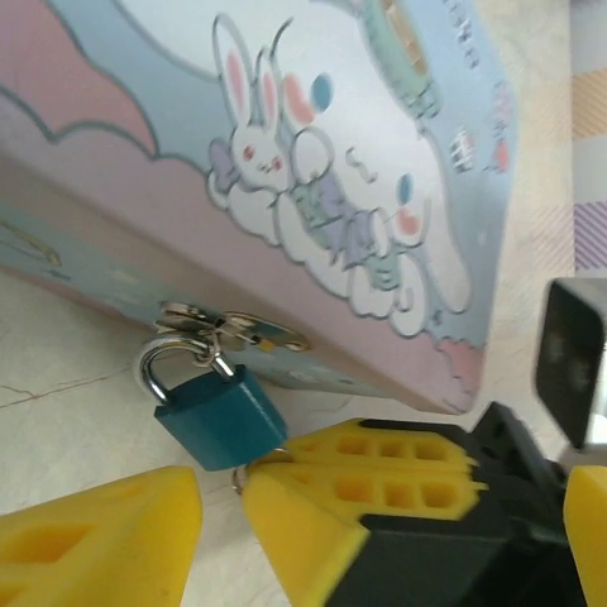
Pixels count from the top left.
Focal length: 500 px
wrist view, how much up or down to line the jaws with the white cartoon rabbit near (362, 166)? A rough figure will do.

About 5 centimeters up.

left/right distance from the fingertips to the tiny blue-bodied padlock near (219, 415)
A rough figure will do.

Just about 4 centimeters left.

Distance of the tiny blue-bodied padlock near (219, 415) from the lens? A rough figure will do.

Looks like 12 centimeters.

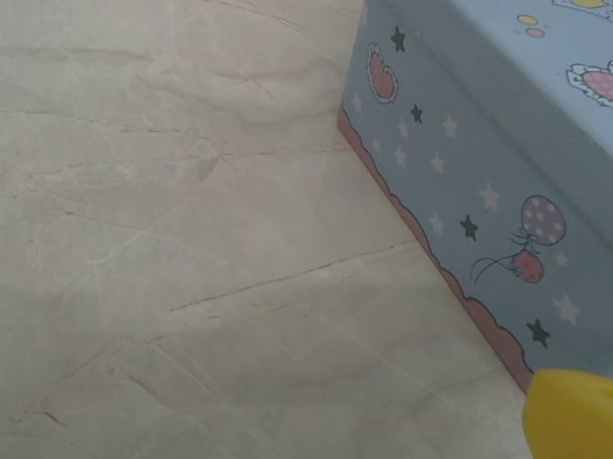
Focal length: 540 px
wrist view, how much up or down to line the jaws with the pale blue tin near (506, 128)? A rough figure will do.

About 4 centimeters up.

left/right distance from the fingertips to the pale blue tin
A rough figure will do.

Just about 5 centimeters right.

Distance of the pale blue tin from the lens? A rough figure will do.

Looks like 12 centimeters.

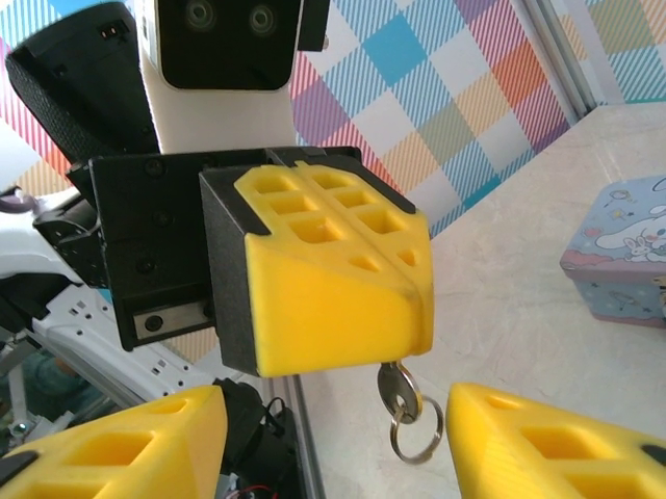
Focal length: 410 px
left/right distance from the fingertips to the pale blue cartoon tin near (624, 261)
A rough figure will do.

Just about 25 centimeters right.

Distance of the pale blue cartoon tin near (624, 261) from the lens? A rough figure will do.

Looks like 34 centimeters.

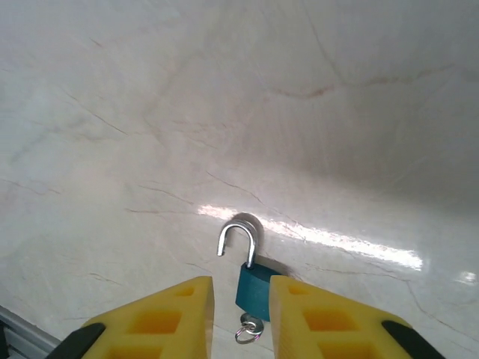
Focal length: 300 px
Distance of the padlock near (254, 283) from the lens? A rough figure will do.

Looks like 15 centimeters.

